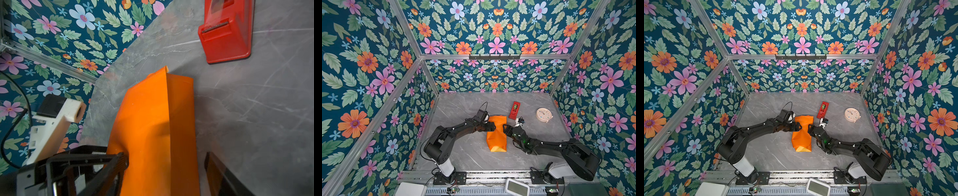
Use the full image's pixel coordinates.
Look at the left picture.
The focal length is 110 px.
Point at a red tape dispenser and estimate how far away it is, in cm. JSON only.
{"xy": [224, 42], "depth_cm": 14.4}
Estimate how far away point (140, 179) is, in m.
0.124
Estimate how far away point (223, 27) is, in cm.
12.8
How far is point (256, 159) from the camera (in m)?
0.120
